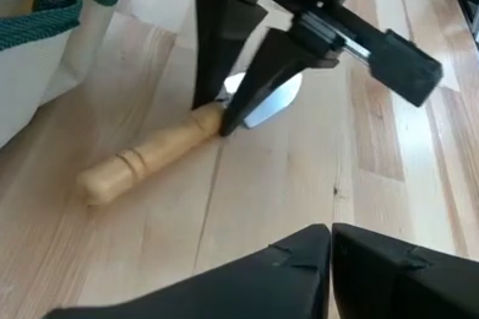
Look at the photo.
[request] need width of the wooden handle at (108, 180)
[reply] 1.5 cm
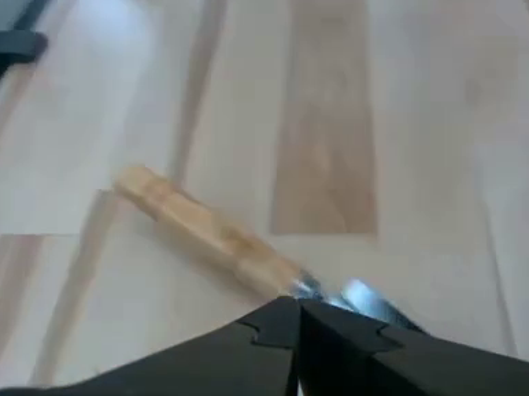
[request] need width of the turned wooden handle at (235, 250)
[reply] 1.5 cm
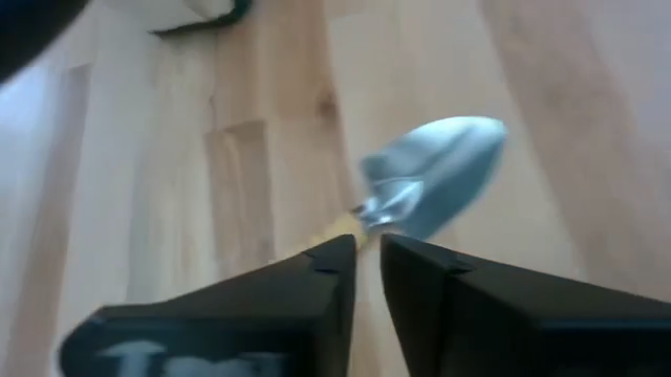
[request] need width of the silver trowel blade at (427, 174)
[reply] 4.7 cm
